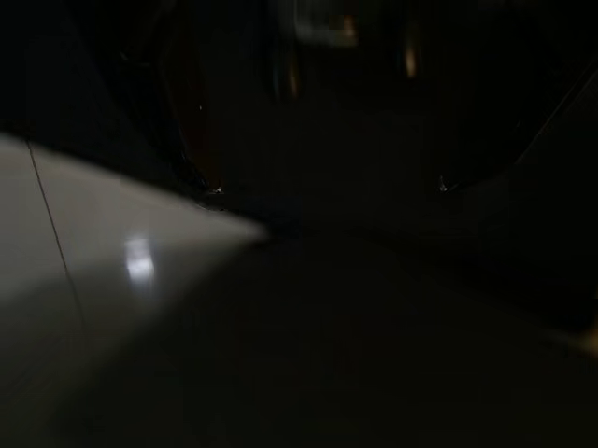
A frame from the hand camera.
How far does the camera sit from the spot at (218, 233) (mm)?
About 772 mm from the camera.
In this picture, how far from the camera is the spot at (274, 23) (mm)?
Roughly 599 mm.
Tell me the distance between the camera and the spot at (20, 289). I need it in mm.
Looks like 766 mm.
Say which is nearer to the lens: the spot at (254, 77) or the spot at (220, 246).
That's the spot at (254, 77).
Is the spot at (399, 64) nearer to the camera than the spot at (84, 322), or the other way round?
The spot at (399, 64).
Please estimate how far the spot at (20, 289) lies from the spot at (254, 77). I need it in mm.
Just about 649 mm.
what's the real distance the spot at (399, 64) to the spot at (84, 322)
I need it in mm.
My estimate is 824 mm.
